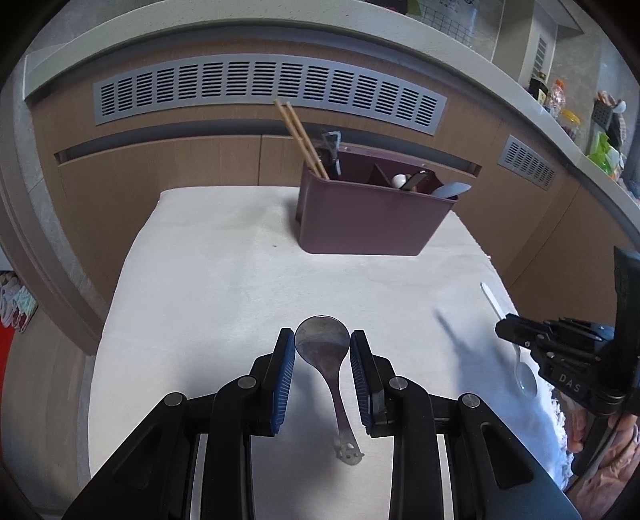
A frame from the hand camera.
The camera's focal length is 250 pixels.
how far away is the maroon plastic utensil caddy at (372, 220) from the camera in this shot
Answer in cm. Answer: 27.1
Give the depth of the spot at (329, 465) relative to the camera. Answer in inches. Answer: 5.8
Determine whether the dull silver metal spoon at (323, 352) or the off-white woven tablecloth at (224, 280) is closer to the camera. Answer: dull silver metal spoon
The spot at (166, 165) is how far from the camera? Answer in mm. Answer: 330
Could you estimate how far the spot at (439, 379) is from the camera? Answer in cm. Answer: 21.4
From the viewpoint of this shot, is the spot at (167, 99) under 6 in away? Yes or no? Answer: no
